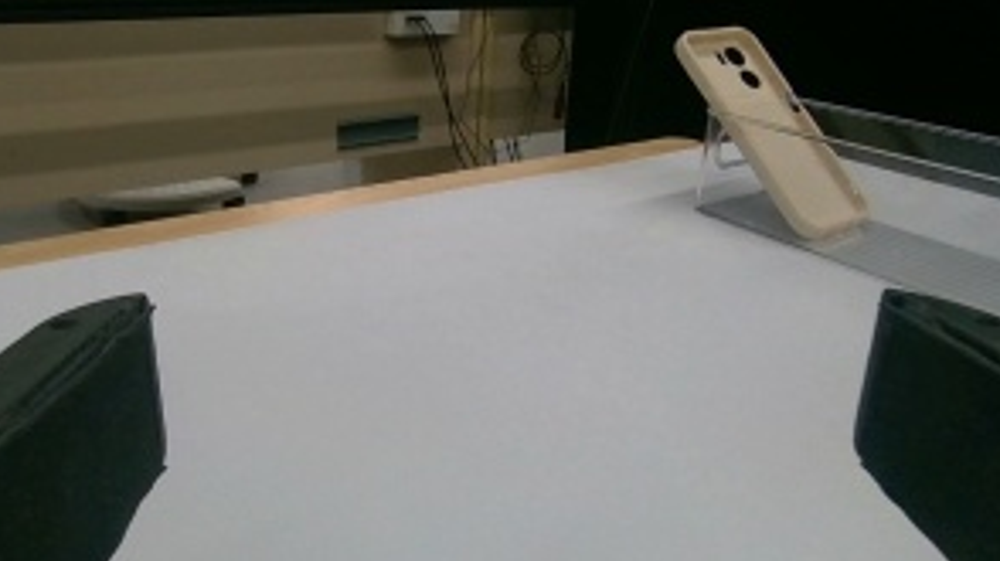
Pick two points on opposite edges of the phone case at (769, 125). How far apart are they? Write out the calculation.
True size ≈ 17.2 cm
Edges: (708, 33), (842, 234)
Size in the image = √((842 − 708)² + (234 − 33)²) = 242 px
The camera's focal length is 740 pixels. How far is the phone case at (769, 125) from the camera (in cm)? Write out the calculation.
Depth = focal length × true size ÷ size in the image = 740 × 17.2 ÷ 242 = 52.6 cm
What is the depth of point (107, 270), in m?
0.41
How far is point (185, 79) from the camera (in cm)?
143.8
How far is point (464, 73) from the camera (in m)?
1.75
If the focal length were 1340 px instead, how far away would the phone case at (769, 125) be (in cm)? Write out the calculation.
Depth = focal length × true size ÷ size in the image = 1340 × 17.2 ÷ 242 = 95.2 cm
